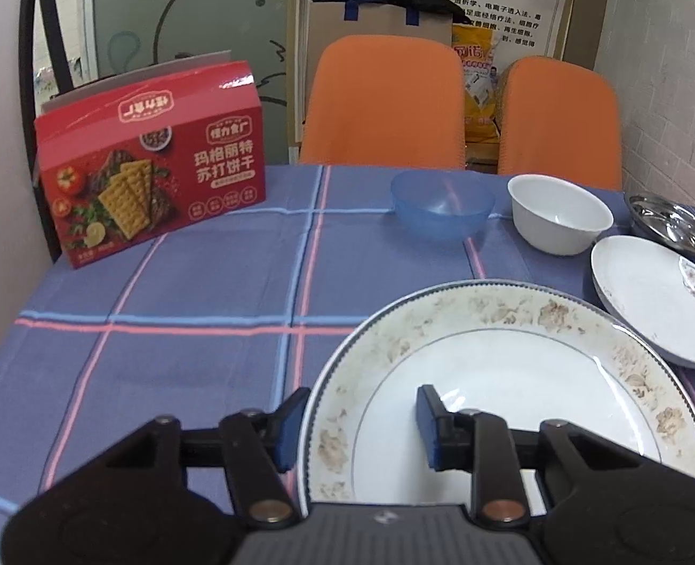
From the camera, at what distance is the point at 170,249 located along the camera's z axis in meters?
0.351

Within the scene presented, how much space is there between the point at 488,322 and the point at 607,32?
1446 millimetres

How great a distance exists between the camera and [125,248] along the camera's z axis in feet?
1.160

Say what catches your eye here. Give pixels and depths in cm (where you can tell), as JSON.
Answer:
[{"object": "plaid tablecloth", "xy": [191, 349], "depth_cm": 25.9}, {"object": "blue bowl", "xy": [442, 205]}, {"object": "large floral-rimmed plate", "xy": [511, 371], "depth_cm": 16.0}]

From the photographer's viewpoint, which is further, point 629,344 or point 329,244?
point 329,244

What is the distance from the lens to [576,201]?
0.376m

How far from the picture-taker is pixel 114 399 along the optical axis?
8.79 inches

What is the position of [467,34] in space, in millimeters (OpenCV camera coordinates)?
(358, -796, 1046)

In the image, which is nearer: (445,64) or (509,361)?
(509,361)

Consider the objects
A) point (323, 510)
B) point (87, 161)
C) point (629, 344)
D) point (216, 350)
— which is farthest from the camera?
point (87, 161)

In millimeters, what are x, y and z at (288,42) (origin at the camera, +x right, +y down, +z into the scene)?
(-218, -806, 1154)

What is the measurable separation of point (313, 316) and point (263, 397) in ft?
0.251

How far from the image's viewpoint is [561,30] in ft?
3.384

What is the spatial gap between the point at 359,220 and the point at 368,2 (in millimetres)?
882

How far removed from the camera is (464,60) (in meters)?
1.065

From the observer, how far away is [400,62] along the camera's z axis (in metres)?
0.781

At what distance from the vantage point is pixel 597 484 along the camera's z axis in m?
0.055

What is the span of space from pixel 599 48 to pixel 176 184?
1.455 metres
